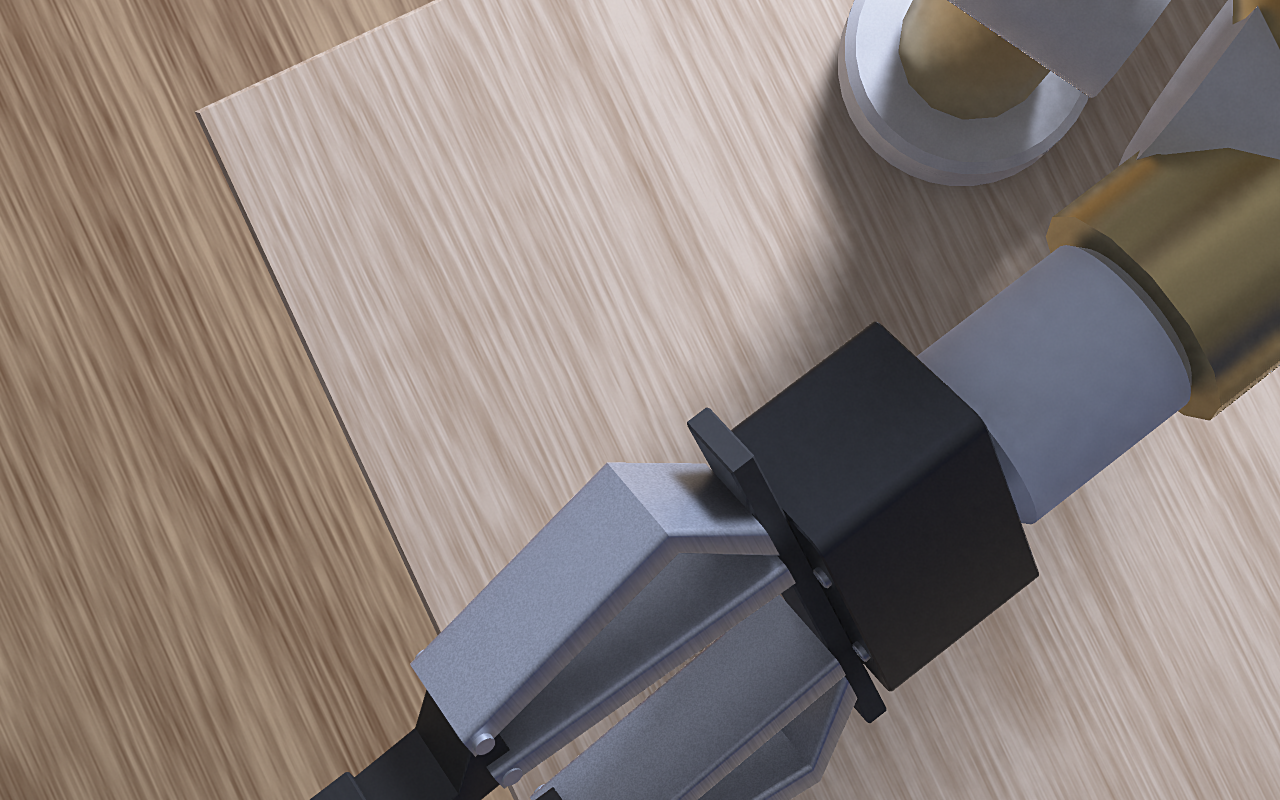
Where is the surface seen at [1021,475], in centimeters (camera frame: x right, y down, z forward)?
(8.3, 1.6, 44.2)

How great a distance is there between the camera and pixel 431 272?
0.83m

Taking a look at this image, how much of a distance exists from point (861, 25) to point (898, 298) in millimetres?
111

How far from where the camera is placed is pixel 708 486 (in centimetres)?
42.6

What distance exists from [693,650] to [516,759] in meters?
0.04

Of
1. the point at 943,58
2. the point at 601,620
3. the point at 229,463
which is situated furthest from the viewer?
the point at 229,463

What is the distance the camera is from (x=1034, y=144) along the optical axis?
0.80 meters

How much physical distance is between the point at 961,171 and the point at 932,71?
0.177ft

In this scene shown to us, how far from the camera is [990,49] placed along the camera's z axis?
2.282 feet

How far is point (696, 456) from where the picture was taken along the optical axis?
0.82 metres

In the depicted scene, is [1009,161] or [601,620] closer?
[601,620]

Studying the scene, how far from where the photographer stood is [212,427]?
69.57 inches

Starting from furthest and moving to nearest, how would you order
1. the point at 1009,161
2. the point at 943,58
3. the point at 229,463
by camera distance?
1. the point at 229,463
2. the point at 1009,161
3. the point at 943,58

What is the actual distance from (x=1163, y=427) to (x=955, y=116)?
154 millimetres

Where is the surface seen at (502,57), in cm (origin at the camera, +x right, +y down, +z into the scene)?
(-5.7, -14.1, 83.4)

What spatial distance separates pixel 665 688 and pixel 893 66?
39.1 cm

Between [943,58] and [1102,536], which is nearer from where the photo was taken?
[943,58]

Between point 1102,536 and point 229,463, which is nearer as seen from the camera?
point 1102,536

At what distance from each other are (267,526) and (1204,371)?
4.567 feet

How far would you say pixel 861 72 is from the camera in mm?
799

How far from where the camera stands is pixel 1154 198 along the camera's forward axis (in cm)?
44.8

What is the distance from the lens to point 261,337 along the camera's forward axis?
1773 millimetres

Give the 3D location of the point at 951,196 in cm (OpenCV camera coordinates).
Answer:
(12.8, -8.3, 83.0)
